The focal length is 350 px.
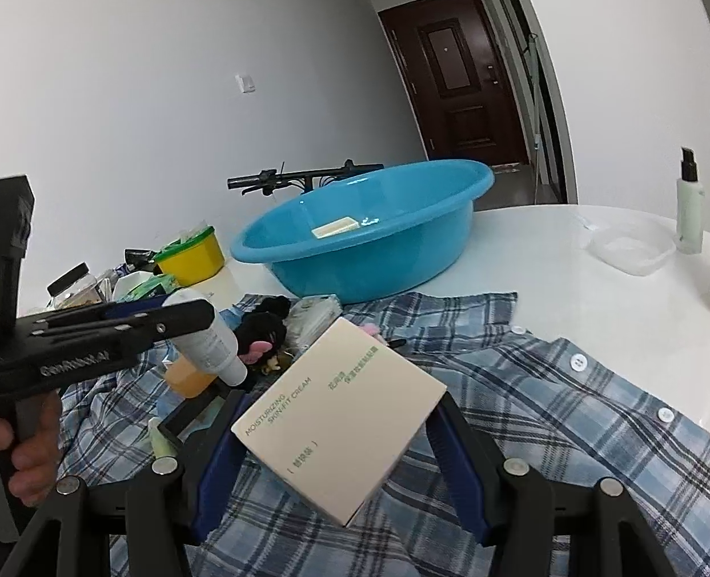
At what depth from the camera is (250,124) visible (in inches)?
53.35

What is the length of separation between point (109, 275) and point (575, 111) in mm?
1711

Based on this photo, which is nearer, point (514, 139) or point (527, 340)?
point (527, 340)

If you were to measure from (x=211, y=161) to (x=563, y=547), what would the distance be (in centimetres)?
135.6

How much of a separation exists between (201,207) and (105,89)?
21.70 inches

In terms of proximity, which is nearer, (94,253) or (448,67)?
(94,253)

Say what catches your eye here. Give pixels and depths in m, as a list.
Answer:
- table (537, 233): 0.414 m

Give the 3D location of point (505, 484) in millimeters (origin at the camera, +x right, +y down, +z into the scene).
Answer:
(36, 45, 68)

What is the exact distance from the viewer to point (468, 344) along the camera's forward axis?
0.27m

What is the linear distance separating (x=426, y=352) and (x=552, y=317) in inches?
4.55

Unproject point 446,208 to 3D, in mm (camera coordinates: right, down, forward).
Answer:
(81, -71, 300)

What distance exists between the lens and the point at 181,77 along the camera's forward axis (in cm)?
100.8

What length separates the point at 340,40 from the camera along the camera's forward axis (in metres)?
2.25

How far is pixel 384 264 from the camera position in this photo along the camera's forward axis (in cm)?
34.0

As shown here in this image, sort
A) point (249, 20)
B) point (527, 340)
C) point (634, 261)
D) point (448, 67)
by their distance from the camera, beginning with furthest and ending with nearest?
point (448, 67), point (249, 20), point (634, 261), point (527, 340)

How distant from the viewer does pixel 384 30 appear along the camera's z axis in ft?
10.88

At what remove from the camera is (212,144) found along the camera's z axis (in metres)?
1.16

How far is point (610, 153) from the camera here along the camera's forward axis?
112.5cm
